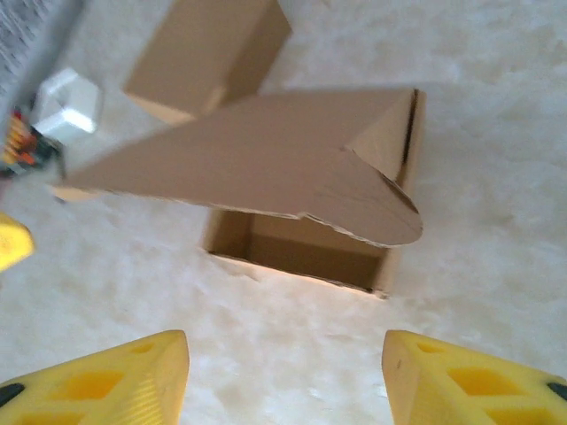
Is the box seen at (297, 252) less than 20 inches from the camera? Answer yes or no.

Yes

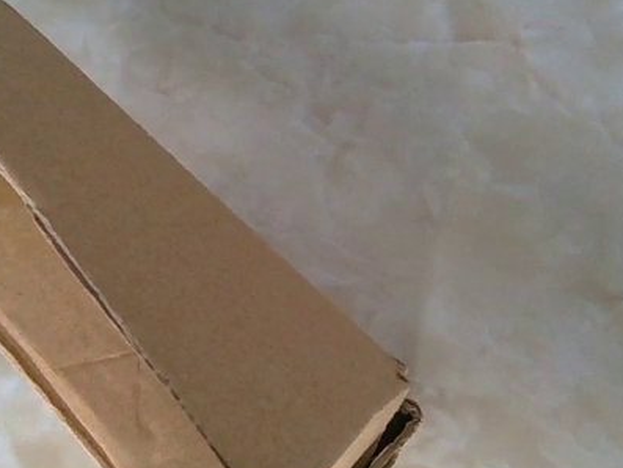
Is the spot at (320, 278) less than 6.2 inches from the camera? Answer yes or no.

No

